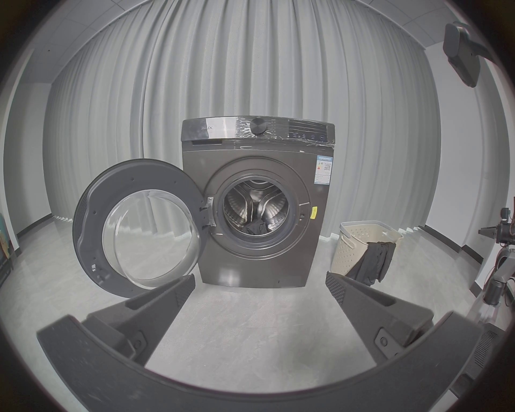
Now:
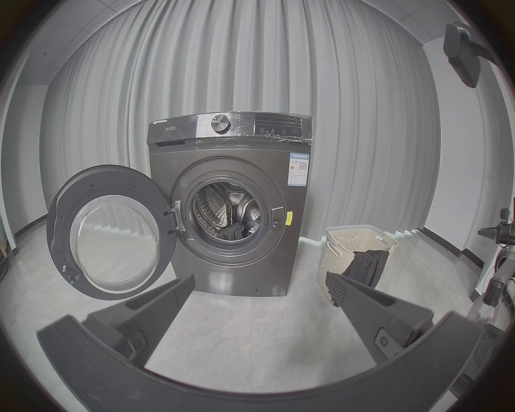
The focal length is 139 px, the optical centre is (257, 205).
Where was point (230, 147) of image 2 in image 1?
[266, 149]
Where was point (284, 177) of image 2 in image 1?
[312, 177]
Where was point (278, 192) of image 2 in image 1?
[306, 189]
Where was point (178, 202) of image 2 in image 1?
[210, 198]
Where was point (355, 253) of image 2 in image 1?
[368, 243]
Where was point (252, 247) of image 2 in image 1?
[279, 240]
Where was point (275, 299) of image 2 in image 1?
[296, 289]
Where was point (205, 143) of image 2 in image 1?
[243, 143]
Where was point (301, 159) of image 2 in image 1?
[326, 161]
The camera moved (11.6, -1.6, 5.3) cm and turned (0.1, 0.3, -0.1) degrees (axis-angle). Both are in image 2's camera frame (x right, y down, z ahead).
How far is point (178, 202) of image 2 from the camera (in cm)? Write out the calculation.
In image 1: (210, 198)
Lens distortion: too large to triangulate
Depth by eye ≈ 49.9 cm
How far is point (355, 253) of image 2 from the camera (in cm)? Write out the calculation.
In image 1: (368, 243)
Lens distortion: too large to triangulate
Depth by eye ≈ 48.5 cm
